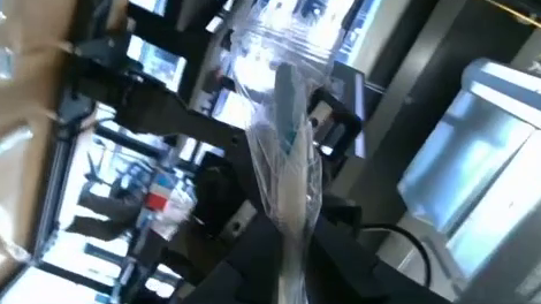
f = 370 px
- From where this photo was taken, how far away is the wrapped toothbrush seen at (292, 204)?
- 10 cm
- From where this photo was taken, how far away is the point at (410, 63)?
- 332 cm
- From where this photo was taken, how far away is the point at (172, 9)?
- 85 cm
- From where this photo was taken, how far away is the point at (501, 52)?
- 316 cm
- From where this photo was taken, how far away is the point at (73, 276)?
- 323 cm
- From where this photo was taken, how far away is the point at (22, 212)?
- 58 cm
